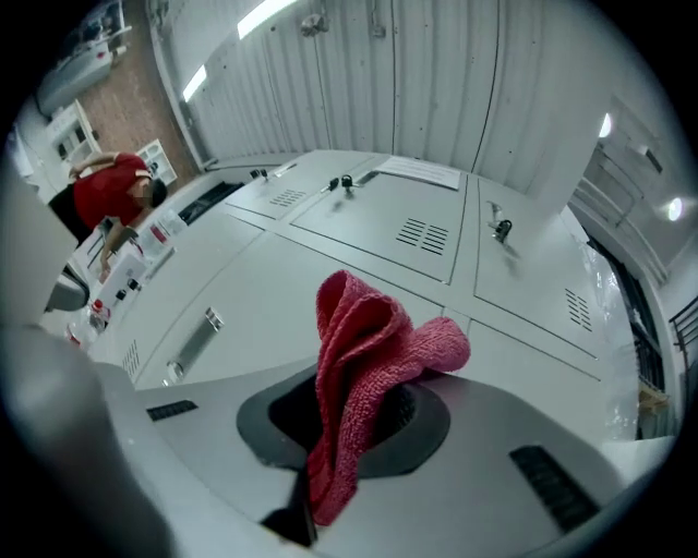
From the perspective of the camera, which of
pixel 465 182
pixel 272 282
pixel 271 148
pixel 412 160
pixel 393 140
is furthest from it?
pixel 271 148

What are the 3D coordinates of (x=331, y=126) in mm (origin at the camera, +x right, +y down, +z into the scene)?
(-189, -1581, 1396)

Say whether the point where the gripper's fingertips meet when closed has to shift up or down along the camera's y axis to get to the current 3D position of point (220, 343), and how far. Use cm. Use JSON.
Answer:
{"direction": "down", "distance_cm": 2.5}

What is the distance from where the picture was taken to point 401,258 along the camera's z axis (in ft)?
0.669

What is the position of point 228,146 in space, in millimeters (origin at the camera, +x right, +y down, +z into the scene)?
(-2503, -2695, 2443)

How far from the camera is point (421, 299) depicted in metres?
0.168

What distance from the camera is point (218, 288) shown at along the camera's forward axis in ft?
0.663

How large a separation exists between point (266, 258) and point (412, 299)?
0.664ft

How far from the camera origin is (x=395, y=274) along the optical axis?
0.190 m

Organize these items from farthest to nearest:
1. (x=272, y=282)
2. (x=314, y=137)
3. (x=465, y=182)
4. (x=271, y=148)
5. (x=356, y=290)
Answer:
(x=271, y=148)
(x=314, y=137)
(x=465, y=182)
(x=272, y=282)
(x=356, y=290)

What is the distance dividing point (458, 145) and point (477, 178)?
3.589ft

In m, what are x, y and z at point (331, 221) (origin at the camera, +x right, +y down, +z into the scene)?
(-0.029, -0.089, 0.263)

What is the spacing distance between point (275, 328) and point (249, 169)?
3.365 m

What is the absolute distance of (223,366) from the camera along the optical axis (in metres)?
0.138

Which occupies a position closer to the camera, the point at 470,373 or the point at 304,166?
the point at 470,373

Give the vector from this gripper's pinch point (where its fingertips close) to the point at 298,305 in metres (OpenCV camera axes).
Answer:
(-0.049, -0.020, 0.070)

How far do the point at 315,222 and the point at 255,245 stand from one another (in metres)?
0.106

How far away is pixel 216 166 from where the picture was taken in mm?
2892

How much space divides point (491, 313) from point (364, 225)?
0.678ft

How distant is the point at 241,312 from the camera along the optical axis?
0.177 metres

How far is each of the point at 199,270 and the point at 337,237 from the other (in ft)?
0.816

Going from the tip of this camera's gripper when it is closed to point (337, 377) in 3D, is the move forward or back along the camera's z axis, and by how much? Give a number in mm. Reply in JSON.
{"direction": "back", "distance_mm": 32}

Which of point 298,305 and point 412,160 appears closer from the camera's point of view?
point 298,305

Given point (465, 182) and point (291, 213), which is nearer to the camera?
point (291, 213)

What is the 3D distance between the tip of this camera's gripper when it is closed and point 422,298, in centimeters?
11.1

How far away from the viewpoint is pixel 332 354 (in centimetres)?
7.3

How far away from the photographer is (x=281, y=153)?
2028 mm
